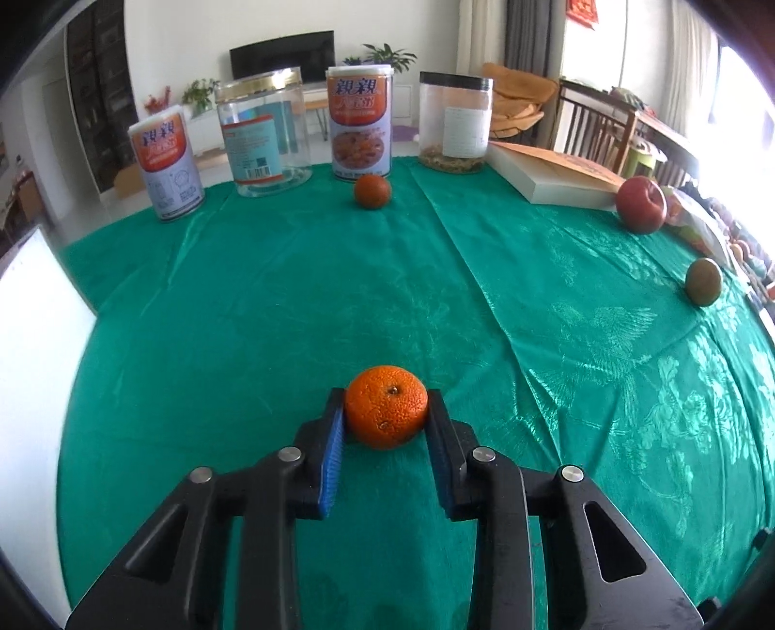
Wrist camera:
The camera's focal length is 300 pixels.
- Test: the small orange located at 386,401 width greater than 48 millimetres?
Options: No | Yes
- No
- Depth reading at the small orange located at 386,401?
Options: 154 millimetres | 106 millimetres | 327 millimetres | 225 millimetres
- 106 millimetres
